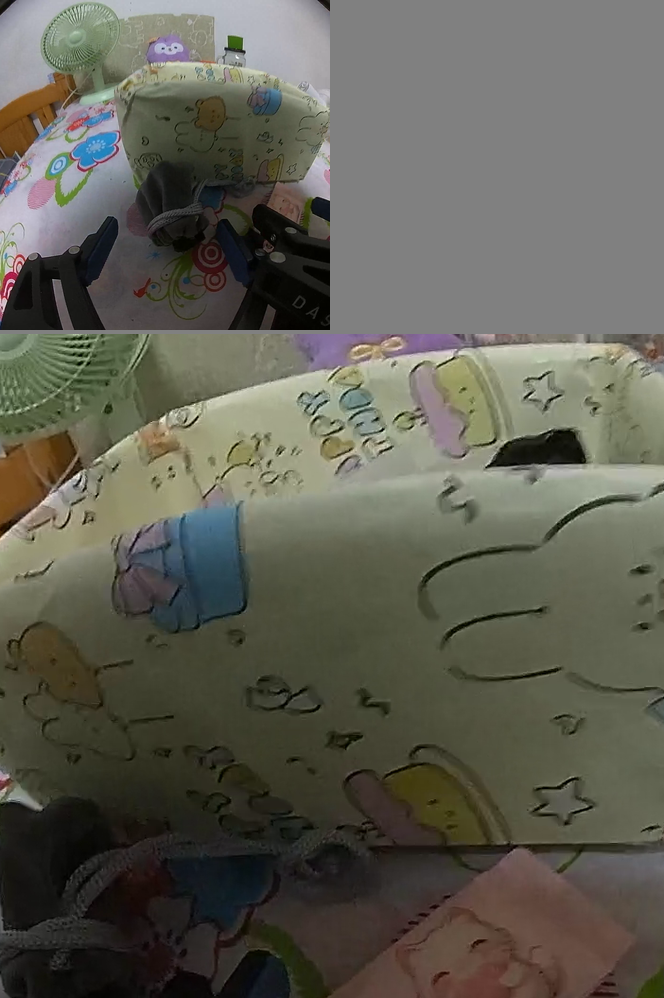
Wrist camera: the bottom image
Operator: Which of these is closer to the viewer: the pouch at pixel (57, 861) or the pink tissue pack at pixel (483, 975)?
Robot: the pink tissue pack
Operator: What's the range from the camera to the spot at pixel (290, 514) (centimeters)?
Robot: 8.9cm
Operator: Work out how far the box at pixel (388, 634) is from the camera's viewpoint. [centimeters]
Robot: 9.8cm
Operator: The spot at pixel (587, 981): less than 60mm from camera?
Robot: no
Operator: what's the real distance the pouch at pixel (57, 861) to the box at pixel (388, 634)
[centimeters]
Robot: 9.8cm
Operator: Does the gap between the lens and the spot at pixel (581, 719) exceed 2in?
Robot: yes
